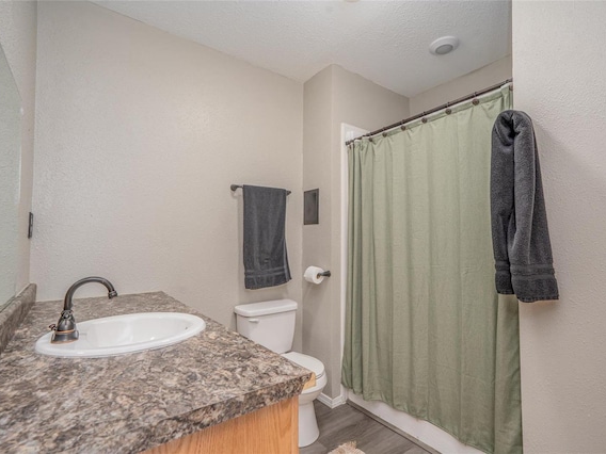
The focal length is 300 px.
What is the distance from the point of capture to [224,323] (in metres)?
2.02

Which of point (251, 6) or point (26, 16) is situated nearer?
point (26, 16)

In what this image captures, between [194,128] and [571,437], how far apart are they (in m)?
2.30

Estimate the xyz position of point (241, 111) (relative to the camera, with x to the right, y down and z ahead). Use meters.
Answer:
(-0.43, -0.82, 2.13)

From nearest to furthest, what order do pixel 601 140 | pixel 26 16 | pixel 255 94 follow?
pixel 601 140 → pixel 26 16 → pixel 255 94

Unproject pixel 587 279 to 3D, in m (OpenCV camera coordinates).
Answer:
(0.94, 0.17, 0.95)

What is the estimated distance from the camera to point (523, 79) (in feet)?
3.67

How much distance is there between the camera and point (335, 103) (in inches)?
85.3

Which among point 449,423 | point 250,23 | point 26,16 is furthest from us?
point 250,23

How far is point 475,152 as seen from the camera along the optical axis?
1.45 metres

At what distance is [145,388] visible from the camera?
0.62m

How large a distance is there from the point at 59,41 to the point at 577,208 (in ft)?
7.90

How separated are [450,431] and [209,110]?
2.34 m

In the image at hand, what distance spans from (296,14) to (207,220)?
1.33 m

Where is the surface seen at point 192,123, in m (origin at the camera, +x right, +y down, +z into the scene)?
(-0.70, -0.66, 1.93)

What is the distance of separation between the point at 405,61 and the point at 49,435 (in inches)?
99.7

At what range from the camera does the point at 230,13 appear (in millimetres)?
1714

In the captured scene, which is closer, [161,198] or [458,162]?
[458,162]

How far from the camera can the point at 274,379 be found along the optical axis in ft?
2.12

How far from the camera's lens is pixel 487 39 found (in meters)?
1.90

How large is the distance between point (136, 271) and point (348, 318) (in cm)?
138

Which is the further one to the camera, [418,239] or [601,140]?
[418,239]

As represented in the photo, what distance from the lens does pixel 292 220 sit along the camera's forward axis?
92.2 inches
